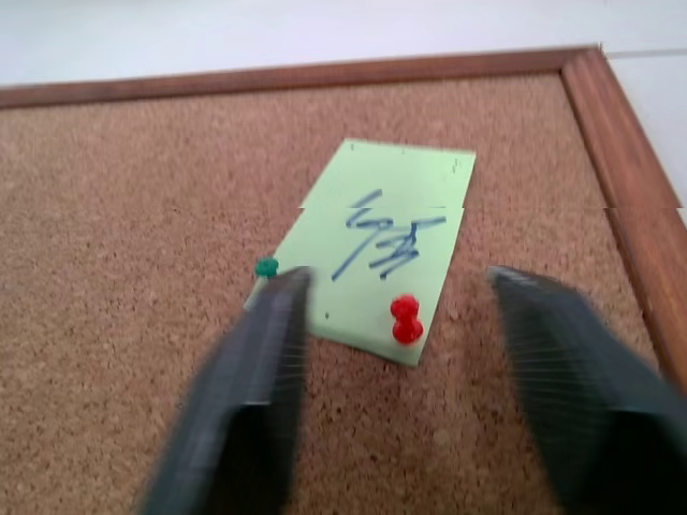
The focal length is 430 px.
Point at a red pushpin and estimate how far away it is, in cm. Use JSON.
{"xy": [405, 319], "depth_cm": 10.3}
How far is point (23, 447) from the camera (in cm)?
10.3
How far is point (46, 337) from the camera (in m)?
0.123
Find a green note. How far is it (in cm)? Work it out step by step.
Location: (388, 251)
Endpoints: (300, 215), (450, 261)
Apparent size = sqrt((450 - 300)**2 + (261 - 215)**2) = 157 px
Physical size ~ 5.0 cm
Depth = focal length * physical size / apparent size = 430 * 5.0 / 157 = 13.7 cm
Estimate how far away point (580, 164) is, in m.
0.140
